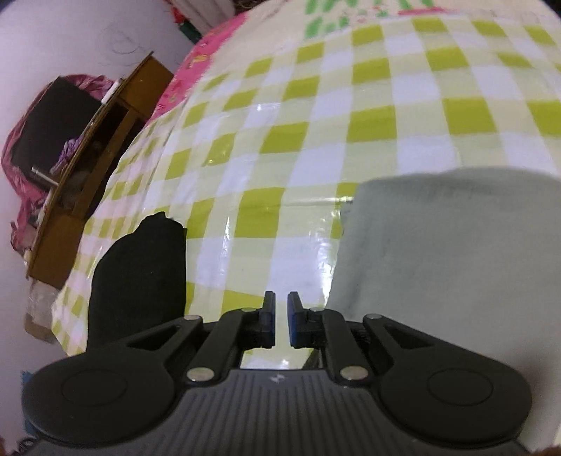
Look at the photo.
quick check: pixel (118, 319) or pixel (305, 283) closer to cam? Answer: pixel (305, 283)
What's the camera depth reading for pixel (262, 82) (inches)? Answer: 15.6 in
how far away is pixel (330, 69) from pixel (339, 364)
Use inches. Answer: 15.5 in
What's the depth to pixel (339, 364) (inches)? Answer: 2.4 in
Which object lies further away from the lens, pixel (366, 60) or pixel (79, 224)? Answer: pixel (79, 224)
